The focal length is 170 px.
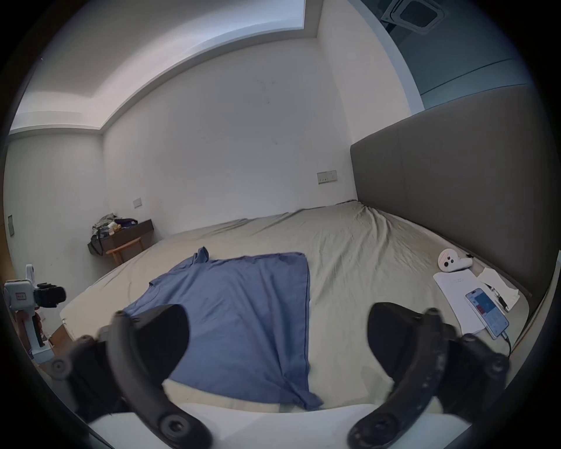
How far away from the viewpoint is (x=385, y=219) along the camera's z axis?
0.787m

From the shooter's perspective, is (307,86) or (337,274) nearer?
(337,274)

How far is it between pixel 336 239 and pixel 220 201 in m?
1.191

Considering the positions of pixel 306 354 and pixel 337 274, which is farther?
pixel 337 274

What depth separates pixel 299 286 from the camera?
455mm

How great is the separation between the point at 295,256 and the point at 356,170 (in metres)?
1.026

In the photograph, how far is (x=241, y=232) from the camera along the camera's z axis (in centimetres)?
115.1

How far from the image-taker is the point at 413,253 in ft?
1.444

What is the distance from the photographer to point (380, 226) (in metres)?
0.737

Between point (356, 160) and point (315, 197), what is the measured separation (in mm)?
482

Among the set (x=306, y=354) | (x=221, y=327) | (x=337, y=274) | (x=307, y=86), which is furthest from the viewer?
(x=307, y=86)

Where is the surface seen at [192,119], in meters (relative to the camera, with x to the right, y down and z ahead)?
(-0.886, -1.060, 1.298)

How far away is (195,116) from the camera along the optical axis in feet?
4.229

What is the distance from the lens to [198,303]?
437mm

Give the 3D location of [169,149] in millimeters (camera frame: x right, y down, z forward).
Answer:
(-1180, -802, 1387)

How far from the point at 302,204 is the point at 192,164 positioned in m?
1.153

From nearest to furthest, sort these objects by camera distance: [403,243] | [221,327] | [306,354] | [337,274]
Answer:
[306,354], [221,327], [337,274], [403,243]

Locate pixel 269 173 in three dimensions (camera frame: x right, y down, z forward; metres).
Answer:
(-0.102, -0.455, 1.424)

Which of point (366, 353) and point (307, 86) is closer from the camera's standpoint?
point (366, 353)

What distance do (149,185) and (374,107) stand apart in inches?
89.26

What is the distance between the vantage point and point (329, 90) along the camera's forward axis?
3.827 feet

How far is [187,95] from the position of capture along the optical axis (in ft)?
3.980

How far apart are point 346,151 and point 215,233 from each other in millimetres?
1322
